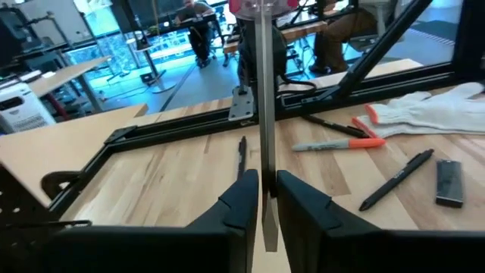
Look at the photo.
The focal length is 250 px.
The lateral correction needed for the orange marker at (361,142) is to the right.
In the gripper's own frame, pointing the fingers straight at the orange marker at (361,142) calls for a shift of 16 centimeters to the right and 7 centimeters down.
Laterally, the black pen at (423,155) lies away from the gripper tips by 22 centimeters to the right.
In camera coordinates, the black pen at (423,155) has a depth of 31 centimeters.
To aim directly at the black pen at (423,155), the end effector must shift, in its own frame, down.
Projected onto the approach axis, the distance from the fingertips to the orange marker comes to 24 centimeters.
